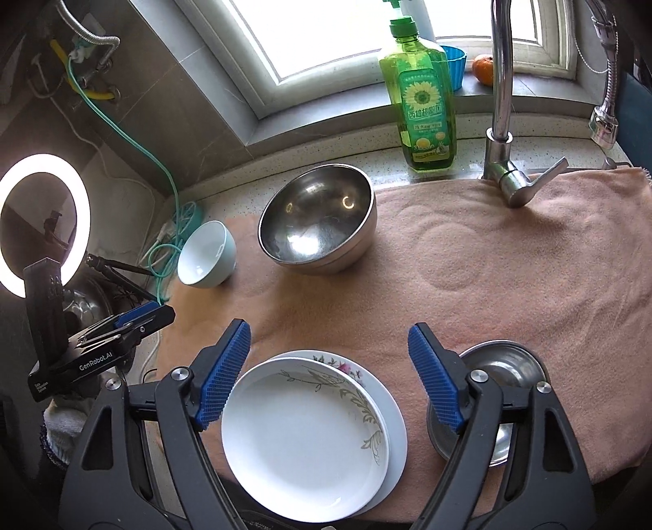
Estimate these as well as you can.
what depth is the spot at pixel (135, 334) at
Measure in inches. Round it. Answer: The camera is 6 inches from the spot at pixel (135, 334).
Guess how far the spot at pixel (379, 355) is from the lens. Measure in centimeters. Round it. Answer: The camera is 24 centimeters from the spot at pixel (379, 355).
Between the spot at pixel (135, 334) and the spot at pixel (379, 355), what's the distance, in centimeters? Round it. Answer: approx 23 centimeters
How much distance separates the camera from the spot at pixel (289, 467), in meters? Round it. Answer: About 0.20 meters from the camera.
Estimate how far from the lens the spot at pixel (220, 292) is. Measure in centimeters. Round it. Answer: The camera is 37 centimeters from the spot at pixel (220, 292).
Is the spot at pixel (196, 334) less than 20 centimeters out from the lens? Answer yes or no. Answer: no
